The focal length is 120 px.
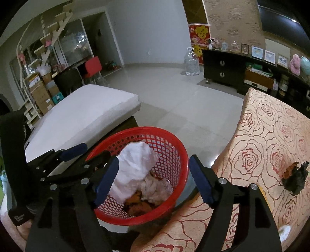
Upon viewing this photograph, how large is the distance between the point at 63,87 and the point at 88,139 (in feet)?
6.83

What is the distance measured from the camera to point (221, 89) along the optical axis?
1170 mm

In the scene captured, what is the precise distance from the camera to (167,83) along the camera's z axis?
155.2 cm

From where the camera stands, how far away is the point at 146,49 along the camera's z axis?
87.42 inches

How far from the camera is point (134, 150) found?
27.7cm

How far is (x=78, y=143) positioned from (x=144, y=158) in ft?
0.95

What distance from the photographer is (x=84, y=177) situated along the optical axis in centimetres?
10.6

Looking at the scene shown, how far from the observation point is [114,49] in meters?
3.01

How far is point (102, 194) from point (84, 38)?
12.447 feet

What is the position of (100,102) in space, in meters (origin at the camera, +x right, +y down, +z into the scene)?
(-0.249, -0.116, 0.506)

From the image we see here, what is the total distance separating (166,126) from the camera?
94.7 centimetres

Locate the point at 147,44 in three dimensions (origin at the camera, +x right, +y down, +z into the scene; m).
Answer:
(-0.124, -1.784, 2.100)

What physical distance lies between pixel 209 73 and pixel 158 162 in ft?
4.34

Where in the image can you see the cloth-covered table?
(271,136)

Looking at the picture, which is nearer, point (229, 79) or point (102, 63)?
point (229, 79)

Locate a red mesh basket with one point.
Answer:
(143, 130)

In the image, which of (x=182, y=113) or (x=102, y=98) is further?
(x=182, y=113)

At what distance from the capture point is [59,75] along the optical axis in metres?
1.61

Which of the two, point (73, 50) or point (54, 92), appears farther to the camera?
point (73, 50)
